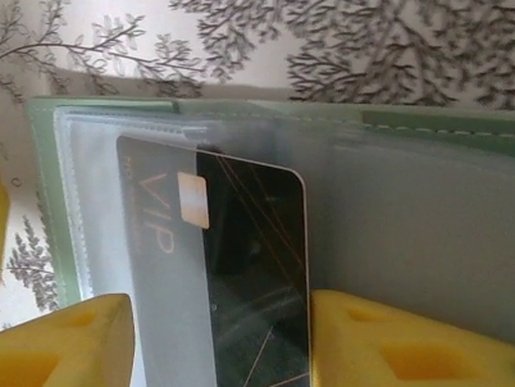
in this photo, which way does the wallet at column 466, row 189 have to slide to end up at the black card at column 236, row 227: right or left?
left

In the camera frame, which vertical direction should the end effector take to move toward the wallet at column 466, row 189: up or down?
up

Would going 4 cm forward take the gripper's fingertips beyond the black card at column 236, row 227?
yes

